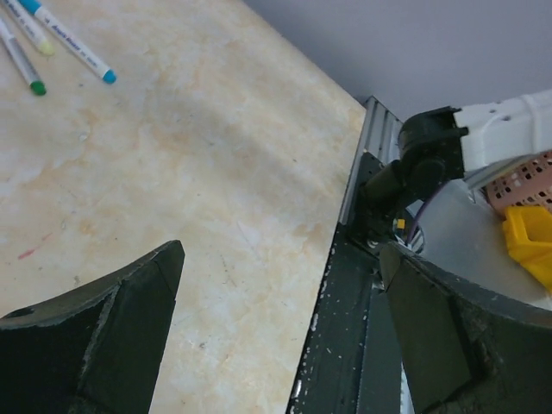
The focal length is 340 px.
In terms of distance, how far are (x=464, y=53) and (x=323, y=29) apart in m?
0.263

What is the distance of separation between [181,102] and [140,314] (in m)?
0.322

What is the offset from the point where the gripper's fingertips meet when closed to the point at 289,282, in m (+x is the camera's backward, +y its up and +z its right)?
(-0.187, -0.056, 0.008)

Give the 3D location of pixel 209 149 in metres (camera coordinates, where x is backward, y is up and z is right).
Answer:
(-0.367, 0.063, -0.078)

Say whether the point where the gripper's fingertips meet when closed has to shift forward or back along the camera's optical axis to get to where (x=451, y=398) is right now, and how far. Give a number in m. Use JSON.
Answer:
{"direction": "back", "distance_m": 0.062}

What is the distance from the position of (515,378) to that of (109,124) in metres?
0.338

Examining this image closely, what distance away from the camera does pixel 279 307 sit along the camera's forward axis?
12.40 inches

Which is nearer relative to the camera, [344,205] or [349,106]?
[344,205]

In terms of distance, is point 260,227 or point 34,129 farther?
point 260,227

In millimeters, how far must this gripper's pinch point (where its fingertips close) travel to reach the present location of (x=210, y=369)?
154

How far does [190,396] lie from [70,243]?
13.8 centimetres

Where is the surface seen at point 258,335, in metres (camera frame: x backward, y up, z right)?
(-0.288, -0.109, -0.019)

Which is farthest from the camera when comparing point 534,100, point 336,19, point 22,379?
point 336,19

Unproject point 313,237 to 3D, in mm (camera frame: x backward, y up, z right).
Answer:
(-389, -35, 38)

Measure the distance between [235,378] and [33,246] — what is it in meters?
0.173

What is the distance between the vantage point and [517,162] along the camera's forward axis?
0.701 meters

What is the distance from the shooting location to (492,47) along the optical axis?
0.588m

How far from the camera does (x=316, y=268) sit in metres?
0.367

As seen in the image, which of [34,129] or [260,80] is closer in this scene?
[34,129]

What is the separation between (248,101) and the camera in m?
0.455

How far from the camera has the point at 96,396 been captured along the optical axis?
0.081 m

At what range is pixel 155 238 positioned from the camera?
280mm

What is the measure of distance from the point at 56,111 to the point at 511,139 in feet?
1.449

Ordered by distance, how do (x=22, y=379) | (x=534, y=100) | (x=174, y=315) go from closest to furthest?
1. (x=22, y=379)
2. (x=174, y=315)
3. (x=534, y=100)

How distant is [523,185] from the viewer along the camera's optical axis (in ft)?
2.331

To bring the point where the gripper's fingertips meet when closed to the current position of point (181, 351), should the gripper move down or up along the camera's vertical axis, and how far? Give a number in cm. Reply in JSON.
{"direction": "down", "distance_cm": 8.7}

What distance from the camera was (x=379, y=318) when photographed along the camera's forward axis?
1.225 ft
